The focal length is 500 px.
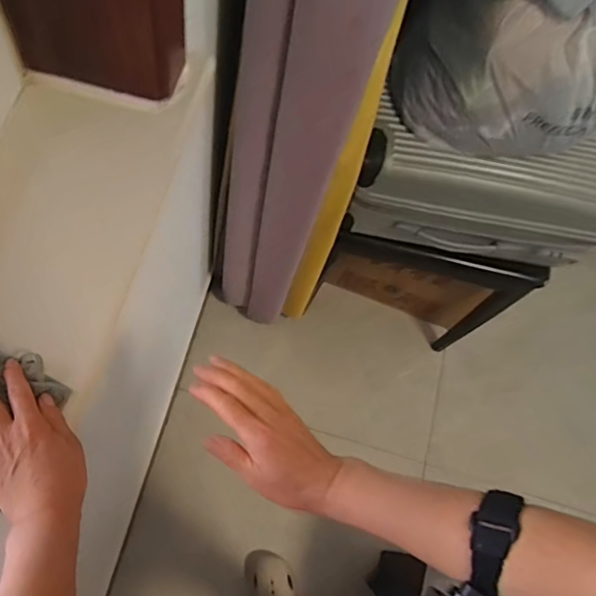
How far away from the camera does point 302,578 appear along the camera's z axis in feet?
3.47

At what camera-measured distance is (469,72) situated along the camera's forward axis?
0.80 meters

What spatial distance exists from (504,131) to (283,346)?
0.67 m

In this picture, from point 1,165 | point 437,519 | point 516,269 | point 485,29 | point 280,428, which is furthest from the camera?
point 516,269

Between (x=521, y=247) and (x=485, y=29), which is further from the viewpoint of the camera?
(x=521, y=247)

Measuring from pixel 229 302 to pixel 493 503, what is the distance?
3.206ft

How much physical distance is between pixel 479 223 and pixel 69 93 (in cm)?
67.2

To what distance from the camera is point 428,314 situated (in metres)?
1.33

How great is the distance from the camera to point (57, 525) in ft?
0.99

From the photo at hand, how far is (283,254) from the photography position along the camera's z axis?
1.09 meters

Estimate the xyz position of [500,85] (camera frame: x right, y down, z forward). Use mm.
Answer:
(252, -272, 789)

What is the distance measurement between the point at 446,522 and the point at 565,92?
0.62 metres

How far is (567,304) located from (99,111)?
1.18 metres

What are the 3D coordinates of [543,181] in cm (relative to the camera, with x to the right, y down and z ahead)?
(33.7, -15.6, 85.3)

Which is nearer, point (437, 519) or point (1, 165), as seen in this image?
point (437, 519)

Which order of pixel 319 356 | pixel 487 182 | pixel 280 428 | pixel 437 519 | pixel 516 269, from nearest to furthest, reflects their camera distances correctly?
pixel 437 519
pixel 280 428
pixel 487 182
pixel 516 269
pixel 319 356

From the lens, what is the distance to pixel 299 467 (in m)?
0.38

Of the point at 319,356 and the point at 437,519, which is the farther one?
the point at 319,356

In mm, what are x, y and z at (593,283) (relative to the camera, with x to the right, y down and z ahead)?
(646, -11, 1337)

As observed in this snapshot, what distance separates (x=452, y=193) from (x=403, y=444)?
0.63 meters

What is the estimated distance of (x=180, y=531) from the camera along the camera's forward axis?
1072 mm

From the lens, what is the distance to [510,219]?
90.8 centimetres

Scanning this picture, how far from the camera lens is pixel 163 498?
1.09 meters
